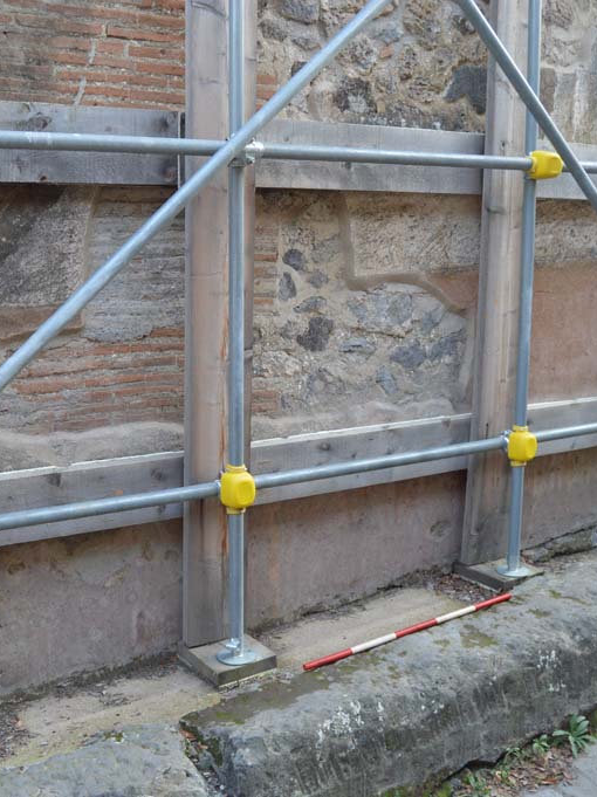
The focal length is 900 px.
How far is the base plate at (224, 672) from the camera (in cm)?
307.6
